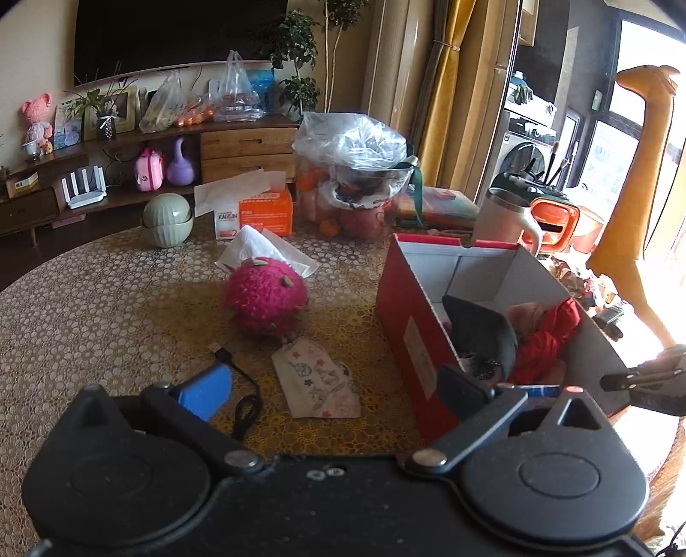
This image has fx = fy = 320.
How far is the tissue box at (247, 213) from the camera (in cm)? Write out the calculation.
True size ~ 13.0 cm
Endpoints: (214, 216), (293, 211)
Size in the image = sqrt((293 - 214)**2 + (216 - 211)**2) = 79 px
Distance = focal length * true size / size in the image = 320 * 13.0 / 79 = 52.7 cm
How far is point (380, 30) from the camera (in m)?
1.288
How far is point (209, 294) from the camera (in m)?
0.410
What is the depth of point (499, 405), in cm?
7.9
